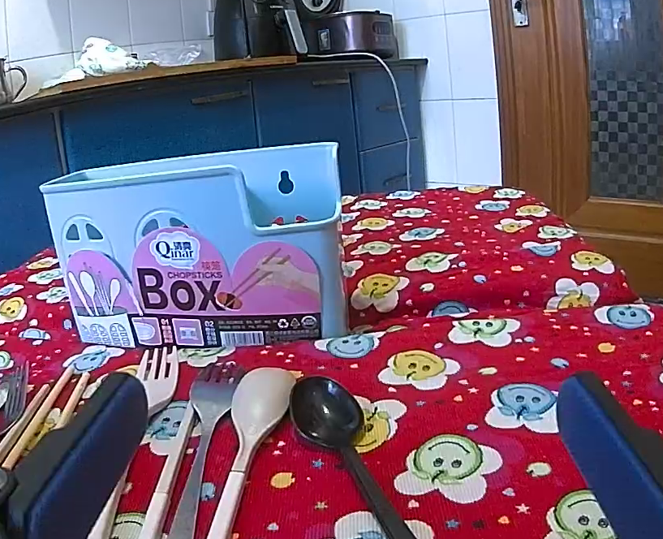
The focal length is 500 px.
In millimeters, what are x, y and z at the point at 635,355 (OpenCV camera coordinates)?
(152, 46, 215)

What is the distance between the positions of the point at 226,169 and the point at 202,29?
1.476 meters

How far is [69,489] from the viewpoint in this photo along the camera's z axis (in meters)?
0.071

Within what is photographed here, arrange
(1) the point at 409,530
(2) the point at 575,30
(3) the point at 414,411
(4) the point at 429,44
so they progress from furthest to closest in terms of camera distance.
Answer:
(4) the point at 429,44, (2) the point at 575,30, (3) the point at 414,411, (1) the point at 409,530

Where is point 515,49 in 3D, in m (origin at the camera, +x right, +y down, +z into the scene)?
(0.570, -0.677, 1.359)

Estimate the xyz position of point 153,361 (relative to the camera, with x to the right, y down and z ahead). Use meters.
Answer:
(-0.099, 0.052, 0.262)

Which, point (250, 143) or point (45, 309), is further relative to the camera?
point (250, 143)

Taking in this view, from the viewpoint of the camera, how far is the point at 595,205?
1388 millimetres

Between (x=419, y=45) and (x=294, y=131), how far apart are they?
2.281ft

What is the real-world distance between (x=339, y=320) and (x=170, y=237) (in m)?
0.110

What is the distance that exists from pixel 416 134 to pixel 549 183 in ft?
1.583

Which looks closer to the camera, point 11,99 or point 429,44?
point 11,99

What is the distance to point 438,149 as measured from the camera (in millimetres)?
1683

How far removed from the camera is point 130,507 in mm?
166

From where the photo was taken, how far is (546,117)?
4.548 feet

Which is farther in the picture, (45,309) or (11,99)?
(11,99)

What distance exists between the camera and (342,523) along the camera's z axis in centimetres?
15.4

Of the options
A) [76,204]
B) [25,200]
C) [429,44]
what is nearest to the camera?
[76,204]

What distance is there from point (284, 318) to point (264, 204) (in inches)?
3.18

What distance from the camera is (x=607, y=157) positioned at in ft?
4.323

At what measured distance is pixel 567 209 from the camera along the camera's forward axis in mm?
1450

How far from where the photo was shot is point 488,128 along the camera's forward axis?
5.062ft

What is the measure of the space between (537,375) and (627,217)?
1.398 m
